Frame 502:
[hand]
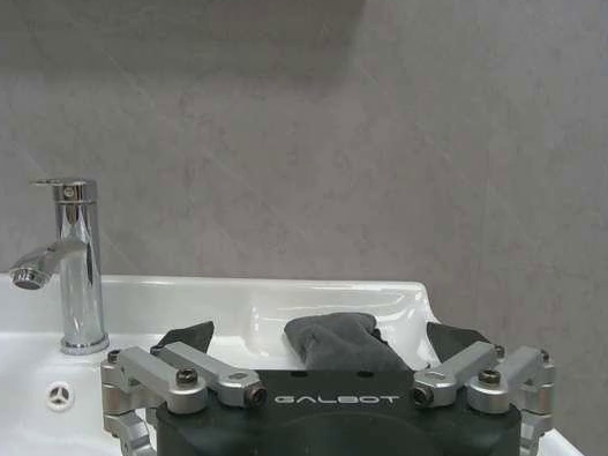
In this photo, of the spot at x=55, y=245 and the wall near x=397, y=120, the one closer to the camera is the spot at x=55, y=245.
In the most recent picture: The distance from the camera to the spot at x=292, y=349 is 51 centimeters.
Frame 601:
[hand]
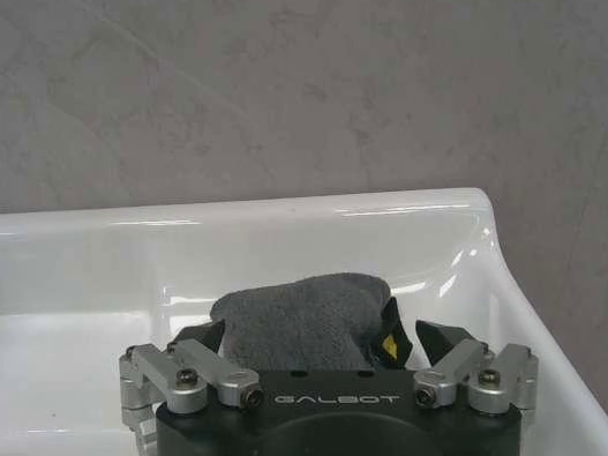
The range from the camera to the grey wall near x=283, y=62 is 26 centimeters.
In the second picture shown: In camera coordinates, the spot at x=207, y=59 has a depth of 26 centimeters.
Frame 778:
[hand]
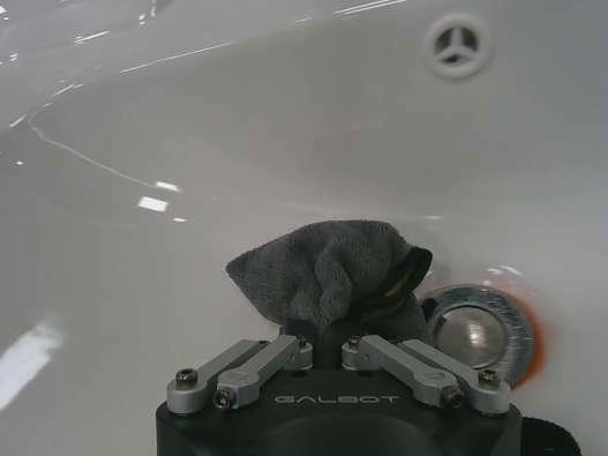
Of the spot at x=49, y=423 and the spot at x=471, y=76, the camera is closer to the spot at x=471, y=76.
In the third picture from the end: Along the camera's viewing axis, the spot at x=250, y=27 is 54 centimeters out.
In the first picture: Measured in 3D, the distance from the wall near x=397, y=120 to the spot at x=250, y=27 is 21 centimeters.
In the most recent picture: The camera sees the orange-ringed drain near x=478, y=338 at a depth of 22 centimeters.
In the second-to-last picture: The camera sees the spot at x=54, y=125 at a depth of 27 centimeters.
